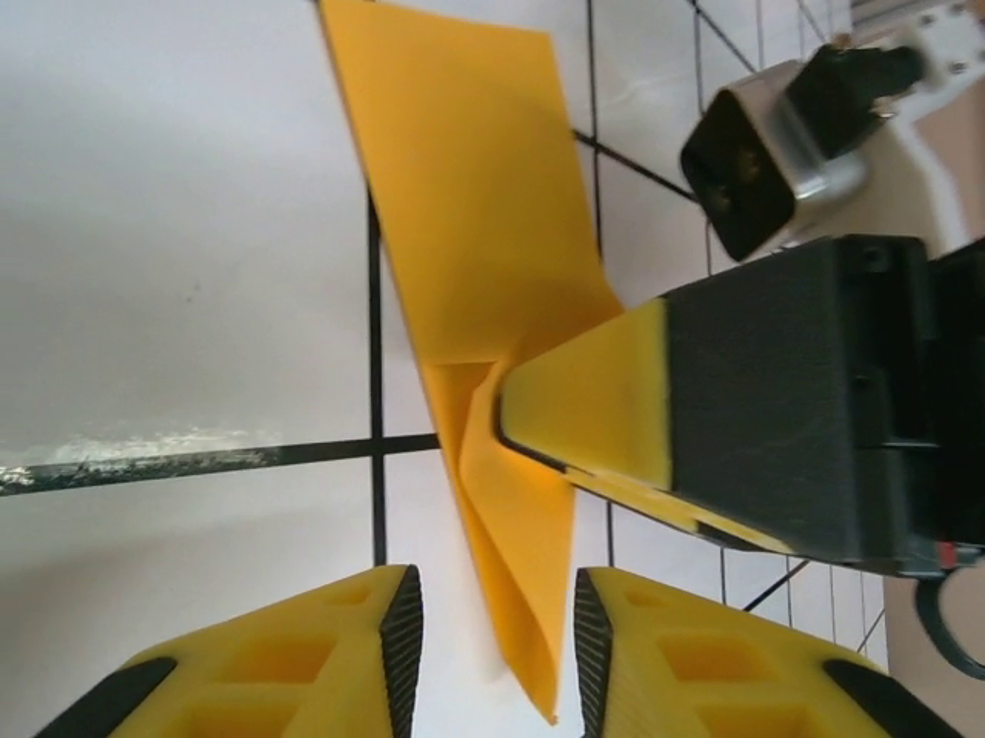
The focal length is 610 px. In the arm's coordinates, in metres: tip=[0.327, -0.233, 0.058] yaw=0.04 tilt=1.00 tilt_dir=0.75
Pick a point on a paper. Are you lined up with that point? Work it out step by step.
Paper: pixel (464, 202)
Where the gripper would land, going straight down: (314, 556)
Gap right in the image: about 0.041 m
Gap up in the image: about 0.088 m
Image right, in the arm's axes = (cos(yaw), sin(yaw)) = (cos(0.04), sin(0.04)) = (0.999, 0.040)
Image up, in the arm's axes = (-sin(yaw), cos(yaw)) = (-0.040, 0.999)
Move = gap right * image right + gap up * image up = 0.041 * (0.999, 0.040) + 0.088 * (-0.040, 0.999) = (0.037, 0.090) m
Target = tip + move = (0.327, -0.233) + (0.037, 0.090) = (0.364, -0.143) m
Length of the move = sqrt(0.037^2 + 0.090^2) = 0.097 m
Lined up (within 0.02 m)? 0.097 >= 0.02, so no
